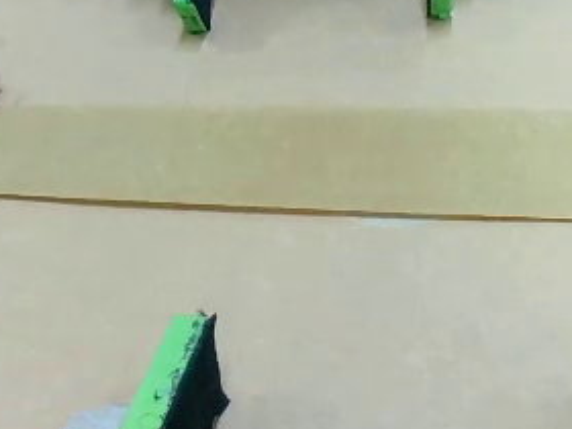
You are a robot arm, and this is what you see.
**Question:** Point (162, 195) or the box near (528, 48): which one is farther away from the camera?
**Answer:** box near (528, 48)

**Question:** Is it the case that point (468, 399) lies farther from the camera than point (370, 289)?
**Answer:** no

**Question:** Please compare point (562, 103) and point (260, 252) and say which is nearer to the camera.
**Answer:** point (260, 252)

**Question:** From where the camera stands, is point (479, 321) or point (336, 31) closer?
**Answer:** point (479, 321)

